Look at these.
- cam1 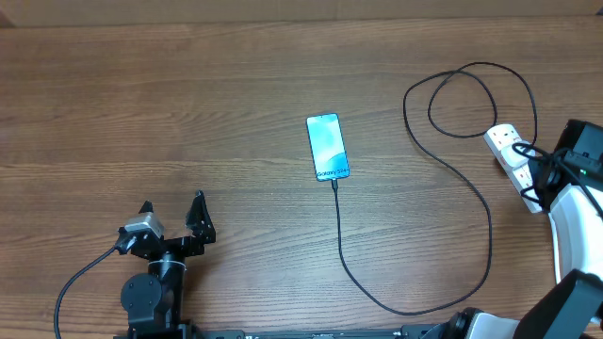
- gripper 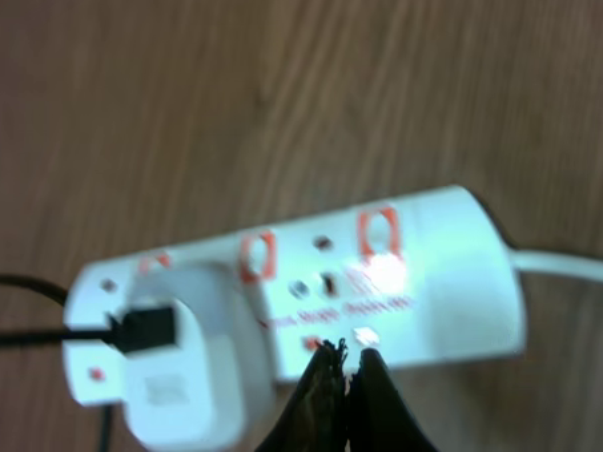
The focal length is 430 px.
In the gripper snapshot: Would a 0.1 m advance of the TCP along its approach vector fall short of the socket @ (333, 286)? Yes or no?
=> no
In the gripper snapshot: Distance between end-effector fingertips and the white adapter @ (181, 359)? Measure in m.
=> about 0.089 m
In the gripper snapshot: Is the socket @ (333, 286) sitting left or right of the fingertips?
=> left
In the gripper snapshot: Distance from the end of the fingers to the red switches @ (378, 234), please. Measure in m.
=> about 0.088 m
